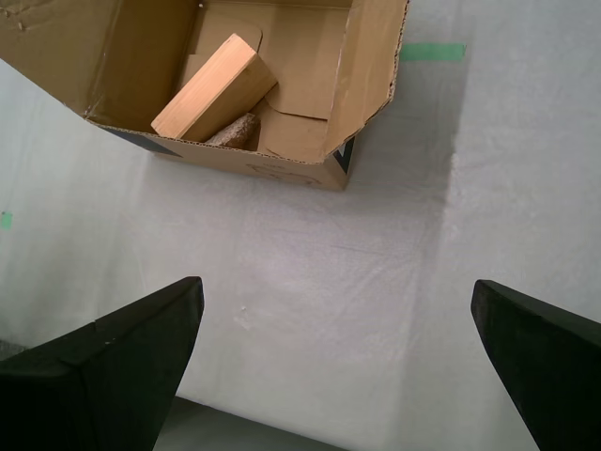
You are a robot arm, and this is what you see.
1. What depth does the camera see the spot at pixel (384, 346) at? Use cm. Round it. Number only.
34
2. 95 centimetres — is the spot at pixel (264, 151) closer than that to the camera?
yes
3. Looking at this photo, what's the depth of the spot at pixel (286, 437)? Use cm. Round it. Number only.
36
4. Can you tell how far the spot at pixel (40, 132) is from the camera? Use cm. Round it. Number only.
49
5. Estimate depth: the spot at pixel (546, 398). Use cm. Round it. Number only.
8
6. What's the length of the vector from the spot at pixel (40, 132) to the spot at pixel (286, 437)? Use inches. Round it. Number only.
19
